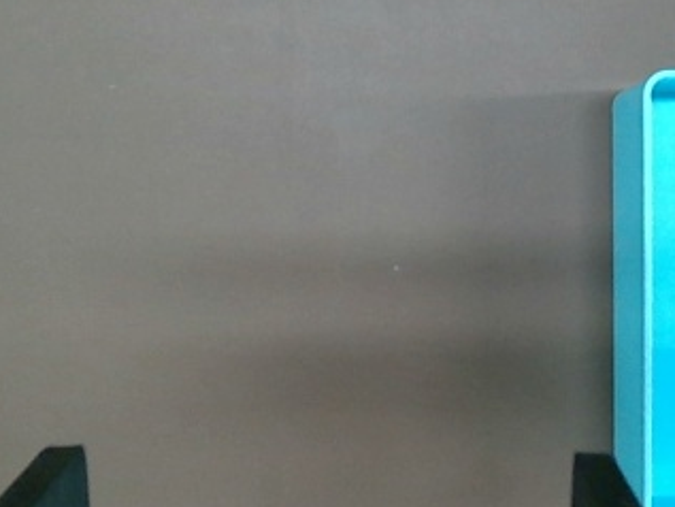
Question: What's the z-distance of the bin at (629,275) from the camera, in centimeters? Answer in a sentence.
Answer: The bin at (629,275) is at a depth of 53.6 centimeters.

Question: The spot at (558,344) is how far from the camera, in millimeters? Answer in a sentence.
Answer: The spot at (558,344) is at a depth of 599 millimeters.

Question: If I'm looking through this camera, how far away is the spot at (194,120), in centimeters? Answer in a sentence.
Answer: Relative to the camera, the spot at (194,120) sits at a depth of 58.6 centimeters.

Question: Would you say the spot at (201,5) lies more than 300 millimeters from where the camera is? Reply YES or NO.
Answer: YES.

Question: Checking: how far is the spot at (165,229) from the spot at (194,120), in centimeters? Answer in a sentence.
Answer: Taking depth into account, the spot at (165,229) and the spot at (194,120) are 8.1 centimeters apart.

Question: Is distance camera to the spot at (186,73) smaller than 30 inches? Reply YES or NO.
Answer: YES.

